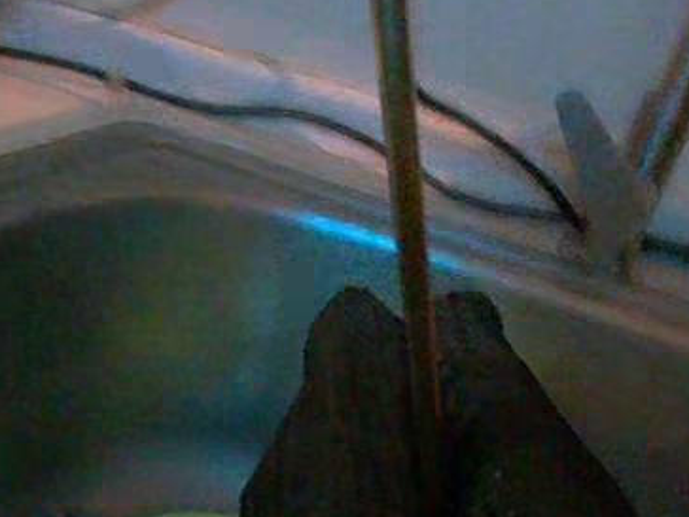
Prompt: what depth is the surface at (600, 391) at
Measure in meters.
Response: 0.353m.

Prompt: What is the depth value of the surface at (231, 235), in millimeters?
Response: Its depth is about 361mm.

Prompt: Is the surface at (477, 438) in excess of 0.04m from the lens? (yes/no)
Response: yes

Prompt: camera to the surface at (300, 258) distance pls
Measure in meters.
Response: It's 0.367m away.

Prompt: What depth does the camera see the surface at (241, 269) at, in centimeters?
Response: Its depth is about 36.4cm.

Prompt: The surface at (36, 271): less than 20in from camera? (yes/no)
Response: yes

